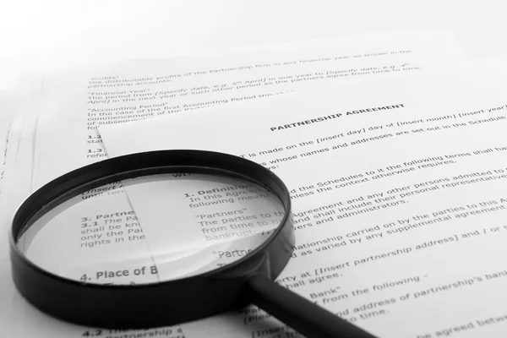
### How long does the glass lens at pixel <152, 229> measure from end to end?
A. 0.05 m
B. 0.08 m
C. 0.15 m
B

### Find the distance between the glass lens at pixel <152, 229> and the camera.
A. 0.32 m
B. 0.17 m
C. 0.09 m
A

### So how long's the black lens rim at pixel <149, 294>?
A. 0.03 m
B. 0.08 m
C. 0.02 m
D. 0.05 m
B

